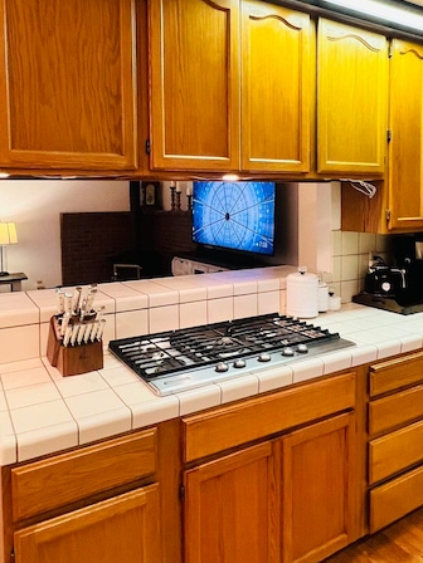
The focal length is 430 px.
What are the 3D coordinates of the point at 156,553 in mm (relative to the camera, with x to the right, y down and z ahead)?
(-163, 779, 1383)

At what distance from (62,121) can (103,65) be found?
0.77ft

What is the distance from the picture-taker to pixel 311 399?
164 centimetres

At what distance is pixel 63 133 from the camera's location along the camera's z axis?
1.31 meters

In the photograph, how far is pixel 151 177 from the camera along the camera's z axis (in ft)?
5.04

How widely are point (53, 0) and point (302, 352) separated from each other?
4.82 ft

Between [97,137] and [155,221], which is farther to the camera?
[155,221]

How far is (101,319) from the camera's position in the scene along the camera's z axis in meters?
1.60

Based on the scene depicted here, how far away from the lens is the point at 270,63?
1.66 meters

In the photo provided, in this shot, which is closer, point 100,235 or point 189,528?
point 189,528

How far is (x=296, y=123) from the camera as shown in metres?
1.77

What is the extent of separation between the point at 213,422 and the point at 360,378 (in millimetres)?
690

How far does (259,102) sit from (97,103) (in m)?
0.66

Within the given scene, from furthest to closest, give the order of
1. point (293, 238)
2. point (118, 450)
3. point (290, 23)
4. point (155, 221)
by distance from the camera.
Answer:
point (155, 221), point (293, 238), point (290, 23), point (118, 450)

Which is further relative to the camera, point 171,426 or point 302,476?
point 302,476

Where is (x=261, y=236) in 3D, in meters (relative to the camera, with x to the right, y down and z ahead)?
(0.30, -0.29, 2.64)

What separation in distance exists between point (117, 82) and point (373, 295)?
1.76 metres

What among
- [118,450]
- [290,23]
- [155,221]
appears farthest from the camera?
[155,221]

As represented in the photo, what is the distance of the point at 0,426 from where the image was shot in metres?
1.18

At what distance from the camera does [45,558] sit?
1.20 meters

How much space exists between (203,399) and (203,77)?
1118mm

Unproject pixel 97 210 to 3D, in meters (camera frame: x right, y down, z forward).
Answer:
(-1.56, -1.01, 5.80)

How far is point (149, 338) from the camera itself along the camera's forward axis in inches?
70.2
